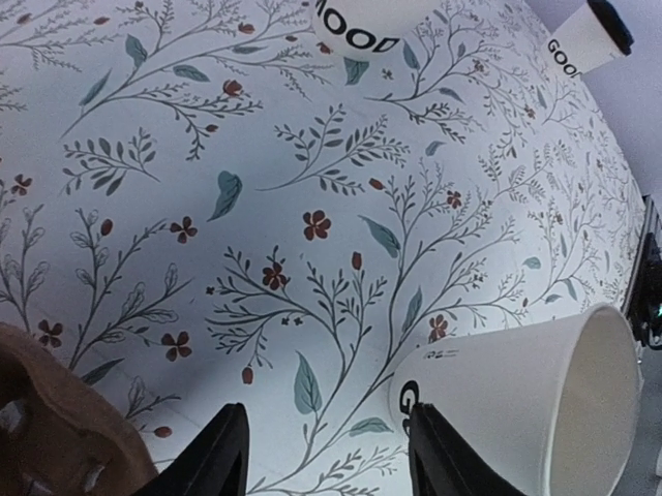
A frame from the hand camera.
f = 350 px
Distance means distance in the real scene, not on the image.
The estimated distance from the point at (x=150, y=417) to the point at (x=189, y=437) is 2 centimeters.
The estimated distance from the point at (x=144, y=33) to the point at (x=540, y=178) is 34 centimeters.
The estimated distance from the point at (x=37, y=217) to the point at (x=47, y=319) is 5 centimeters.
